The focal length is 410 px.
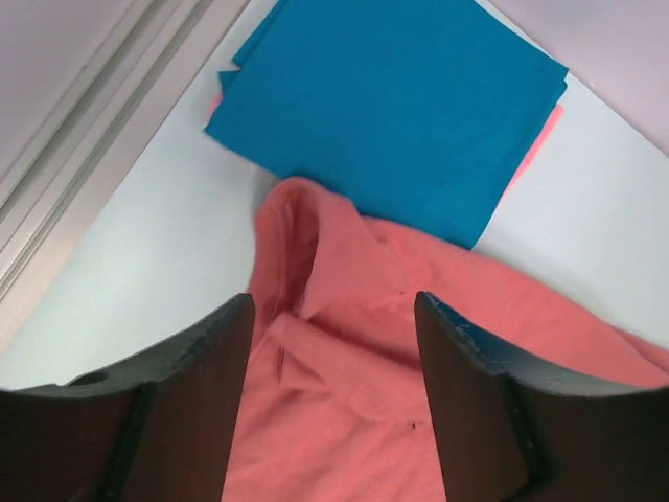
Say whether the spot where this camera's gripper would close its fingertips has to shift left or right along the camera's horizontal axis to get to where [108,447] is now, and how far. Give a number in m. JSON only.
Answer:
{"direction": "left", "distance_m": 0.030}

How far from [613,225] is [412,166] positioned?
235 millimetres

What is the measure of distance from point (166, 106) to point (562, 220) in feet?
1.162

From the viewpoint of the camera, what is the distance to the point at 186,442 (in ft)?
0.278

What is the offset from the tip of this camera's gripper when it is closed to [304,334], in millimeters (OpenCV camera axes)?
(-21, 42, 143)

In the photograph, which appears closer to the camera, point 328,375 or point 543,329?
point 328,375

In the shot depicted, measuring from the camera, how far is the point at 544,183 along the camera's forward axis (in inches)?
14.69

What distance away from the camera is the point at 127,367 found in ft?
0.270

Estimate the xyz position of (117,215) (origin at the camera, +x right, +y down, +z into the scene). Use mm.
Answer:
(-151, -23, 281)

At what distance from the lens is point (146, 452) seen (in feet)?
0.221

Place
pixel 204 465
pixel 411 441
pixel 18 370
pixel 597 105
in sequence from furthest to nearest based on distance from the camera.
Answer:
pixel 597 105
pixel 411 441
pixel 18 370
pixel 204 465

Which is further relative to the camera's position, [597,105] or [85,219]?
[597,105]

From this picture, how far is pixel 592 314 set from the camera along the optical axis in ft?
1.206

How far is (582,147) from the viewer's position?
387mm

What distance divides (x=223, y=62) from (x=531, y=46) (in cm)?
25.3

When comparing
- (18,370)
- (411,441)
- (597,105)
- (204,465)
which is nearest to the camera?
(204,465)

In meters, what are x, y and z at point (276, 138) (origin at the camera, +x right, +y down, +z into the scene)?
(-0.040, -0.075, 0.275)

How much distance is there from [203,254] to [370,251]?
4.75 inches

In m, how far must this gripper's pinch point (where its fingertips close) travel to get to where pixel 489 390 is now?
0.078

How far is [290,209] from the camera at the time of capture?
293 mm

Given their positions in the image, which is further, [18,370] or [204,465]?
[18,370]

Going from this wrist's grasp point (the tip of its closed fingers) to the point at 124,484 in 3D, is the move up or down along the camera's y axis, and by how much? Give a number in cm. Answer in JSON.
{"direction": "down", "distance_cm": 2.1}

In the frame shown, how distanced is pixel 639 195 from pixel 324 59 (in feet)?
1.120

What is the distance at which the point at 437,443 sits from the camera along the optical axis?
12.1 cm

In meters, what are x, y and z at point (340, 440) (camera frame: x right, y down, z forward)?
(0.003, 0.141, 0.299)

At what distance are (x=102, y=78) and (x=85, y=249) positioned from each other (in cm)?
12.8

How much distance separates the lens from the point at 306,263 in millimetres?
306
